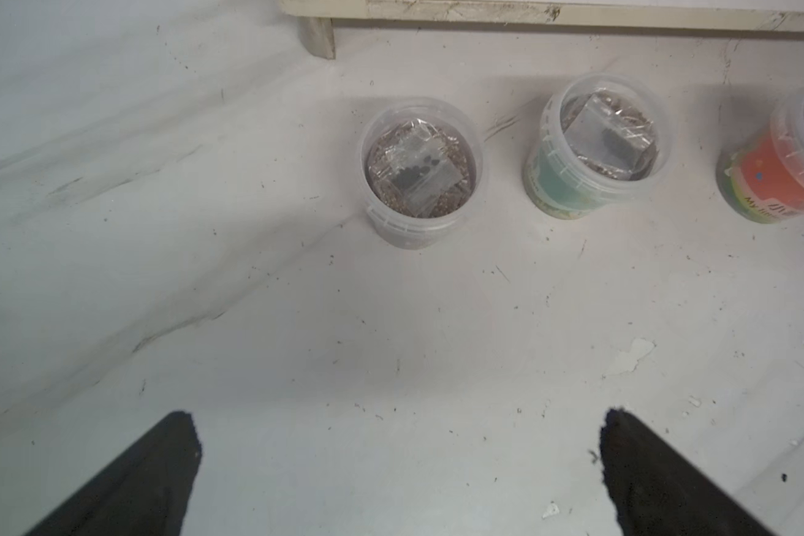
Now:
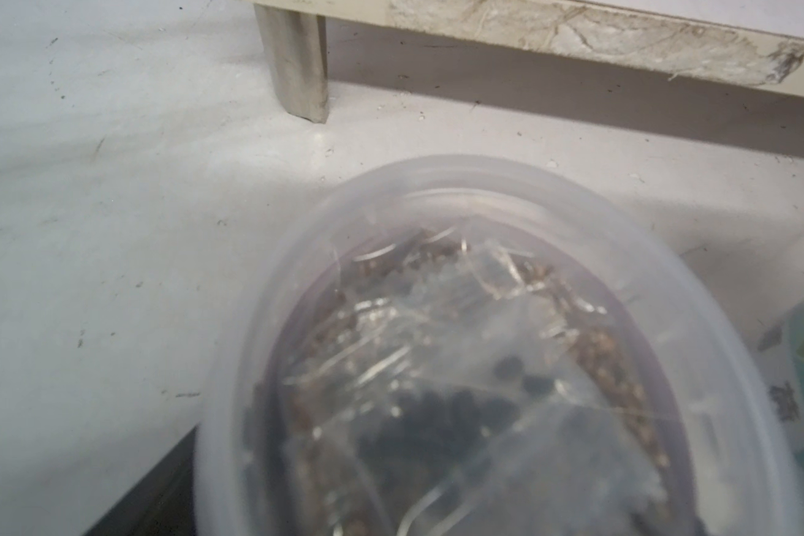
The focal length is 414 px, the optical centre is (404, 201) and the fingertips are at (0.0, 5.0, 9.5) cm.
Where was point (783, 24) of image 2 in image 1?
out of view
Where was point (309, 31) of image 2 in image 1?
[324, 17]
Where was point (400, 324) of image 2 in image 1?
[397, 152]
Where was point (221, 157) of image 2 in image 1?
[287, 90]
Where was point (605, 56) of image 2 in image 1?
[472, 19]
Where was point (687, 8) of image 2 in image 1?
out of view
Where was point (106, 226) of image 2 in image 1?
[247, 136]
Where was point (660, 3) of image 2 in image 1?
out of view
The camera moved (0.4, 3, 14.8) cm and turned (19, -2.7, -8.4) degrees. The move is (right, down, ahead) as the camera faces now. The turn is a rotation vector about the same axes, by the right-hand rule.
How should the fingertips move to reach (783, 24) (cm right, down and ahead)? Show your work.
In image 1: out of view, so can't triangulate
Depth: about 11.5 cm
Right of the camera: about 10.6 cm
Down from the camera: about -4.6 cm
From the fingertips = (right, down, depth) - fingertips = (10.6, -4.6, 11.5) - (0.0, 5.0, 9.5) = (10.6, -9.6, 2.0) cm
Is that point where the fingertips would close? no
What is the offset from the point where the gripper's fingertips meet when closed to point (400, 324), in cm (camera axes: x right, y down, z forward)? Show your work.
In image 1: (397, 152)
Lens distortion: small, but non-square pixels can throw off triangulation
Depth: about 6.1 cm
Right of the camera = (x - centre x) * depth / focal length = (400 - 404) * 6.1 / 414 = -0.1 cm
Down from the camera = (y - centre y) * depth / focal length = (324 - 201) * 6.1 / 414 = 1.8 cm
From the fingertips = (right, down, depth) - fingertips = (-0.1, 1.8, 6.1) - (0.0, 5.0, 9.5) = (-0.1, -3.2, -3.4) cm
Is that point where the fingertips would close? no
